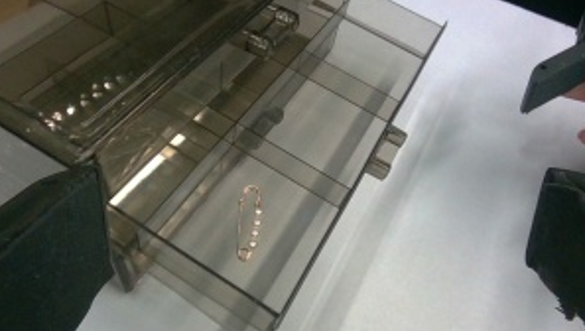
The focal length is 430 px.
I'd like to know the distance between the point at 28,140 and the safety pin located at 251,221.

The point at 28,140 and the safety pin located at 251,221 are 13 cm apart.

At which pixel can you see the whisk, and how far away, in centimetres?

This photo doesn't show any whisk.

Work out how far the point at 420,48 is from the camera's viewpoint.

The point at 420,48 sits 29 cm from the camera.

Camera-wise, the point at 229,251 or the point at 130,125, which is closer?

In the depth comparison of the point at 229,251 and the point at 130,125, the closer one is the point at 130,125.

